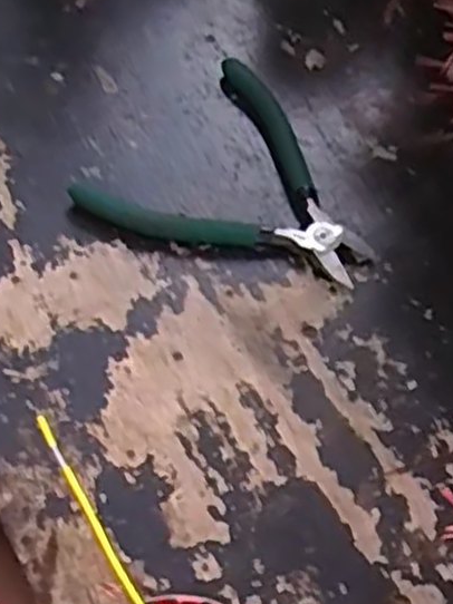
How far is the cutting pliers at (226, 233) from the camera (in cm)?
44.9
